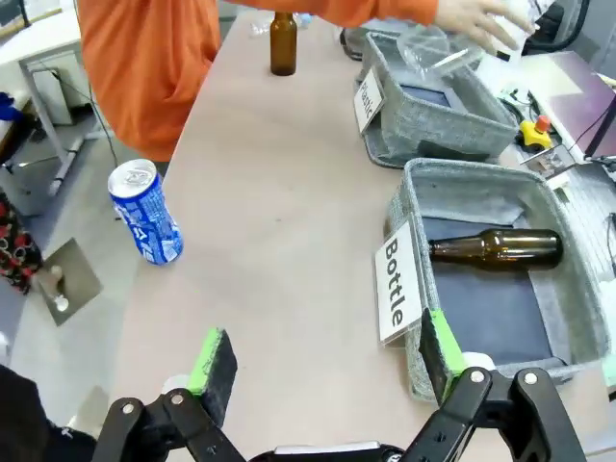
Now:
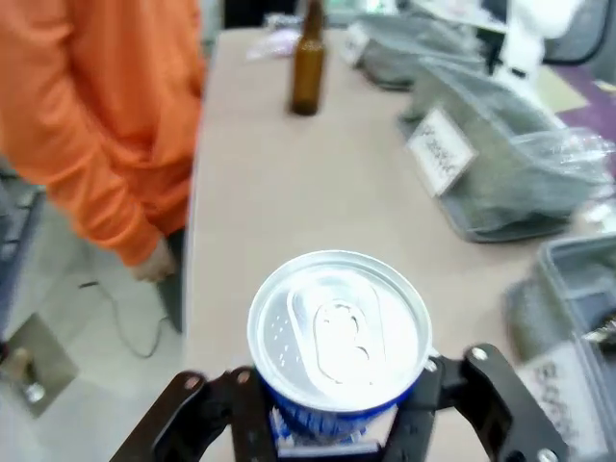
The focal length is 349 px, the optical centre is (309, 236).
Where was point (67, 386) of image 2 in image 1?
[90, 300]
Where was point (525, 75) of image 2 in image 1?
[509, 57]
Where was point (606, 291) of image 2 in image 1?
[508, 224]
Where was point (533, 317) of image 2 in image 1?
[393, 210]
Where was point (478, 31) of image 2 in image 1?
hidden
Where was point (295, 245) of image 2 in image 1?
[243, 154]
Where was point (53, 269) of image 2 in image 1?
[93, 203]
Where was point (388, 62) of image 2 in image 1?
[359, 37]
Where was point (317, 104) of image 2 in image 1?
[294, 68]
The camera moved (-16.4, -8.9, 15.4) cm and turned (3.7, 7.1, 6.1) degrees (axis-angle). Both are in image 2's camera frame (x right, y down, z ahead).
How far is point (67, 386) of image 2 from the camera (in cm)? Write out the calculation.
Match in image 1: (90, 300)
Lens distortion: too large to triangulate
Depth by eye ≈ 96.8 cm
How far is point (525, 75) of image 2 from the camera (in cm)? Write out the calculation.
Match in image 1: (509, 57)
Lens distortion: too large to triangulate
Depth by eye ≈ 75.5 cm
